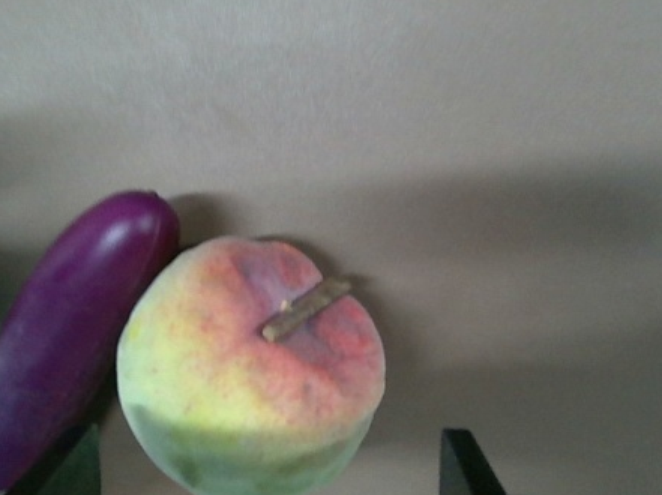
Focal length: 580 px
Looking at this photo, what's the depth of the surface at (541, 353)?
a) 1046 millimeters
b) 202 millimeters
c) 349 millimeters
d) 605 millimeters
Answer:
b) 202 millimeters
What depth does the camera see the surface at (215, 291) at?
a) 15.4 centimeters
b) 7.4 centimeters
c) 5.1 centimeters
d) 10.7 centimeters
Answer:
a) 15.4 centimeters
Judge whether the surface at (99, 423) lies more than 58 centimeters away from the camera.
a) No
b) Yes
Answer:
a) No
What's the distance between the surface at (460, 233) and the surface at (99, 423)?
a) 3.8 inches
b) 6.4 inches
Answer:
b) 6.4 inches
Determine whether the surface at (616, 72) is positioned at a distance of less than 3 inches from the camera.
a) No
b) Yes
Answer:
a) No
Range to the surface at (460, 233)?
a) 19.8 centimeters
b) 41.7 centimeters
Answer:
a) 19.8 centimeters
